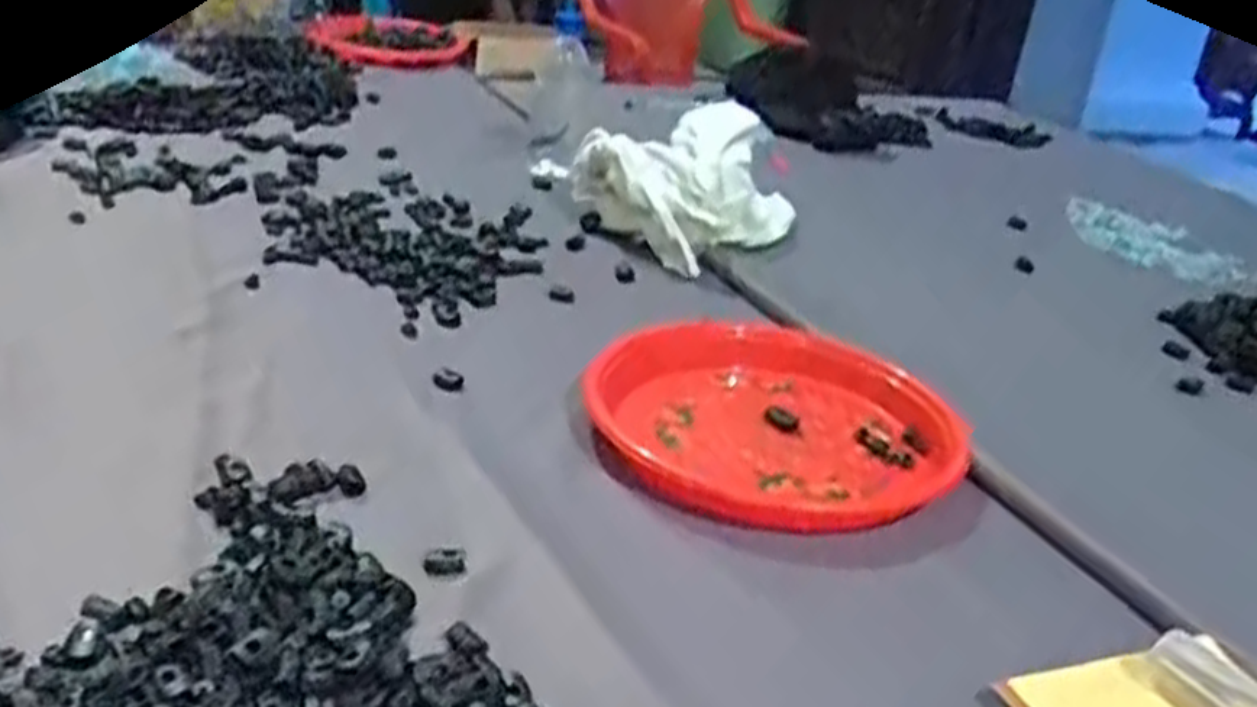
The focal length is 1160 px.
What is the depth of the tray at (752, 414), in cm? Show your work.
Edges: (581, 379), (968, 469)
Actual size ≈ 25.9 cm
Size in pixels = √((968 - 581)² + (469 - 379)²) = 397 px
Distance = focal length × actual size / size in pixels = 1160 × 25.9 / 397 = 75.7 cm
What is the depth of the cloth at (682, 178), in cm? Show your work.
Edges: (574, 198), (769, 131)
Actual size ≈ 19.7 cm
Size in pixels = √((769 - 574)² + (198 - 131)²) = 206 px
Distance = focal length × actual size / size in pixels = 1160 × 19.7 / 206 = 110.9 cm
